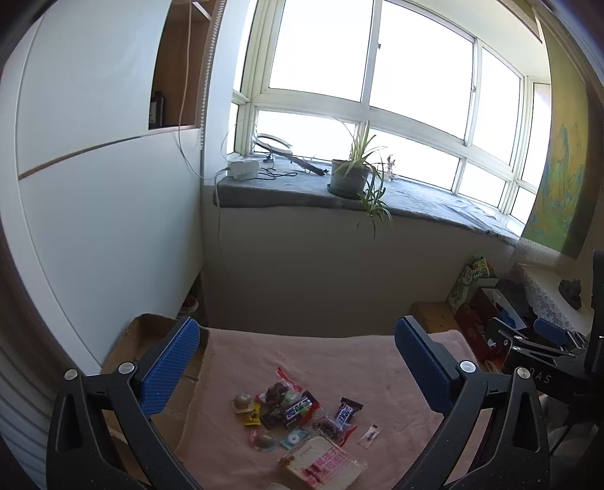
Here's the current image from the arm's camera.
the depth at the surface at (315, 352)? 0.437 meters
Please report the distance between the lens and the small white sachet at (370, 436). 0.279 meters
Say whether the table at (340, 362) is located less than 0.72 meters from the camera that shot this. yes
Is the surface at (164, 317) farther from the camera than the surface at (275, 399)? yes
I'd like the distance from the camera to the surface at (191, 193). 0.644 meters
In this picture, how far from the camera is the surface at (451, 196)? 1.320 meters
Which is nearest the camera out of the surface at (364, 399) and the surface at (141, 370)? the surface at (141, 370)
